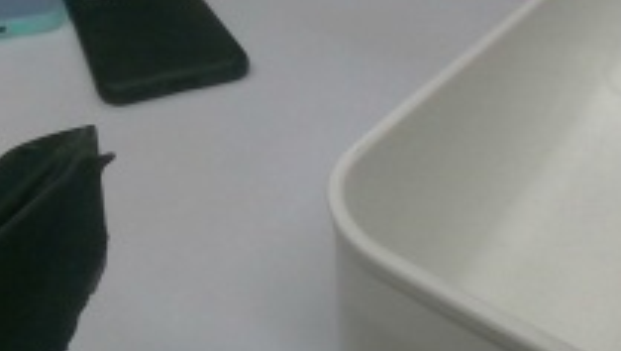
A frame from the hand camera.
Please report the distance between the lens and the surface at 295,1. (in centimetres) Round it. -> 40 centimetres.
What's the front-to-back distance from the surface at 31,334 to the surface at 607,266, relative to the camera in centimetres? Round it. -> 16 centimetres.
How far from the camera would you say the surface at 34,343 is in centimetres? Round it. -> 7 centimetres.
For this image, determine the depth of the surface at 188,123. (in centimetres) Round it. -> 30 centimetres.
